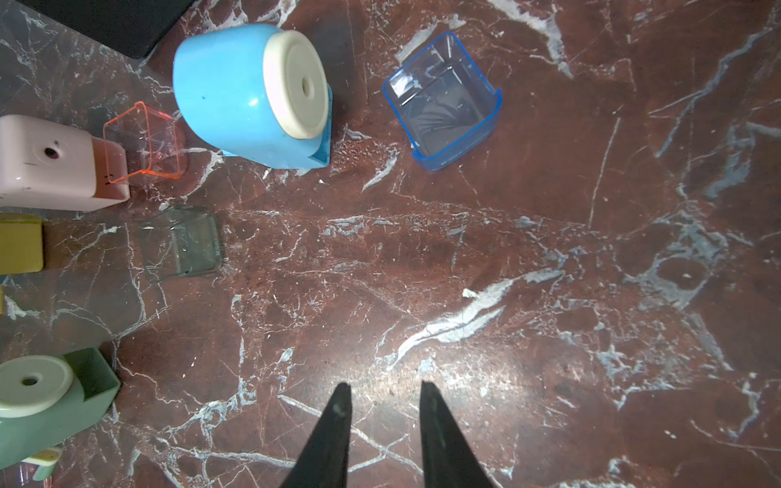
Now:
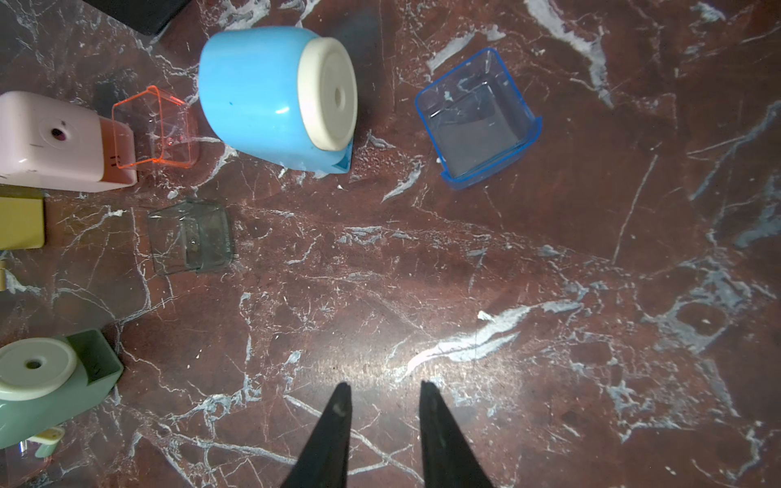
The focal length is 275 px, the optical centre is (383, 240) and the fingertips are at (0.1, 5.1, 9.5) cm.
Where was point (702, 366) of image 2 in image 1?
[689, 322]
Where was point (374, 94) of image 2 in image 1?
[348, 90]
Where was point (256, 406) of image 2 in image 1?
[251, 409]
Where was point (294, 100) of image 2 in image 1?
[262, 90]
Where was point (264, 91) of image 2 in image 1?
[235, 85]
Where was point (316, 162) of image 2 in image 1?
[292, 153]
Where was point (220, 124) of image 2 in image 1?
[198, 123]
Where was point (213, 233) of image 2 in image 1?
[203, 239]
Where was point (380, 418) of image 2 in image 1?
[374, 409]
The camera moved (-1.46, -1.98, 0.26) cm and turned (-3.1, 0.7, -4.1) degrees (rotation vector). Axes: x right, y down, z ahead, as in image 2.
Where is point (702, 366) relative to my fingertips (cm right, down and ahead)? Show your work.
Match in image 1: (689, 322)
Lens distortion: small, but non-square pixels can throw off triangulation
Depth ≈ 15.1 cm
Right of the camera ≈ 17.6 cm
Down from the camera ≈ 6.5 cm
Offset = (right, down, depth) - fingertips = (17.6, 6.5, 15.1) - (0.1, 5.1, 9.5) = (17.5, 1.4, 5.6) cm
If I closed now, would that point be between the fingertips? no
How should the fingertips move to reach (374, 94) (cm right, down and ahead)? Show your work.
Match in image 1: (348, 90)
Lens distortion: small
Without the rotation = (348, 90) rotated by (3.1, -0.7, 4.1) degrees = (355, 68)
Disparity in y = 68 - 94 = -26 px
Pixels from centre = 68 - 240 = -172 px
Depth = (focal length × move down - pixels from centre × move ahead) / disparity = (275 × (-1.98) - (-172) × 0.26) / (-26) = (-544.5 - (-44.72)) / (-26) = -499.78 / (-26) = 19.2 cm
Right of the camera ≈ -0.6 cm
Down from the camera ≈ -9.5 cm
Offset = (right, down, depth) - fingertips = (-0.6, -9.5, 19.2) - (0.1, 5.1, 9.5) = (-0.7, -14.6, 9.7) cm
If I closed now, would that point be between the fingertips? no
